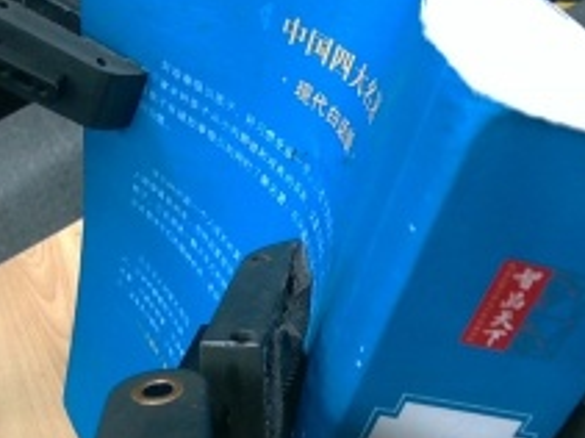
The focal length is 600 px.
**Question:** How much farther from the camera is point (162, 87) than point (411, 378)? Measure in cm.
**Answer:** about 10.6cm

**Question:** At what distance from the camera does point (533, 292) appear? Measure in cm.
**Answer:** about 6.1cm

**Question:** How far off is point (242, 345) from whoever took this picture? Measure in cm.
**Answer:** about 6.9cm

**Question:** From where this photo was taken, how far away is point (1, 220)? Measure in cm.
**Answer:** about 144.9cm

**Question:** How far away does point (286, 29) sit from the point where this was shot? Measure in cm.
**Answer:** about 13.4cm

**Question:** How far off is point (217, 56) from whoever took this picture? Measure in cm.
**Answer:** about 15.4cm

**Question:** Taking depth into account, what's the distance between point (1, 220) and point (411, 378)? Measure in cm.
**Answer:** about 153.6cm

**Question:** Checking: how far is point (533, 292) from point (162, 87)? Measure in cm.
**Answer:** about 13.4cm

